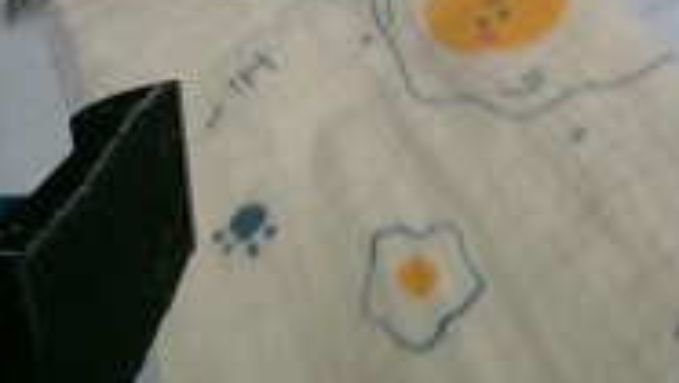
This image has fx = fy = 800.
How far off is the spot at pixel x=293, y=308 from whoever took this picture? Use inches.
The depth is 7.5 inches.
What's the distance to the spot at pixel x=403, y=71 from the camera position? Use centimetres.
Around 22.0 centimetres.
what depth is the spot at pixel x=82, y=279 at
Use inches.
3.1 inches or so.
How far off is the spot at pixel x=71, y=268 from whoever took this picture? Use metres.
Around 0.078 metres.
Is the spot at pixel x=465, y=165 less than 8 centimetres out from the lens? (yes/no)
no
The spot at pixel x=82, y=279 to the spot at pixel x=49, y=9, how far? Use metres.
I get 0.227 metres.
